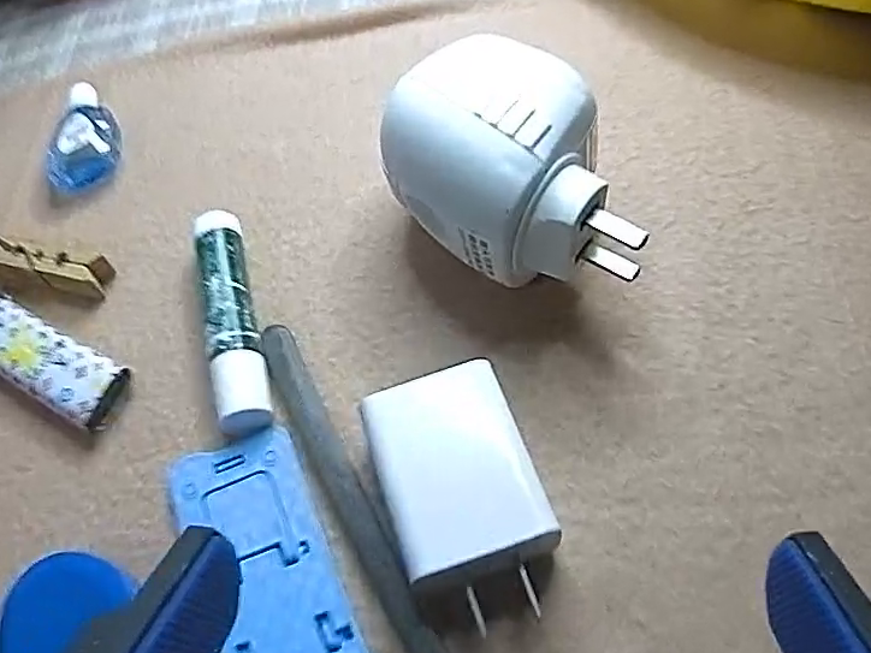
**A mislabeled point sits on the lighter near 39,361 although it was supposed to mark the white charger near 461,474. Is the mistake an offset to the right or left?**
Left.

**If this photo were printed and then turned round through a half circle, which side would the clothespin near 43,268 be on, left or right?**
Right.

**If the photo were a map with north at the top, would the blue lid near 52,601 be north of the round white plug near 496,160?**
No.

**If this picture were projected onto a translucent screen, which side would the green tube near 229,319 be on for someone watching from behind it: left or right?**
Right.

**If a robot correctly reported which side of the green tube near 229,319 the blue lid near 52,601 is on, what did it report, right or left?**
Left.

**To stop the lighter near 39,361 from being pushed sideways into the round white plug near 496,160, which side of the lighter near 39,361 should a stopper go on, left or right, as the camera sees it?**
Right.

